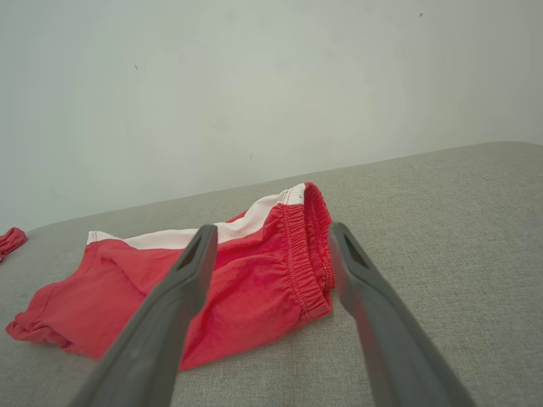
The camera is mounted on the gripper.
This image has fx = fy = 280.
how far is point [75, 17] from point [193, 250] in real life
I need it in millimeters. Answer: 736
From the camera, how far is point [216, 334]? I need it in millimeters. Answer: 198
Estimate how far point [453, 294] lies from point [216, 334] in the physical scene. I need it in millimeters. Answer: 181
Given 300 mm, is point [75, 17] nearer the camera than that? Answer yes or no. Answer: no
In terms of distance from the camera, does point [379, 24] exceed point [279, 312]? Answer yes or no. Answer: yes
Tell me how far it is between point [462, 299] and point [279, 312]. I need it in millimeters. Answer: 138
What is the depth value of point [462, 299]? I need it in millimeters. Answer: 195
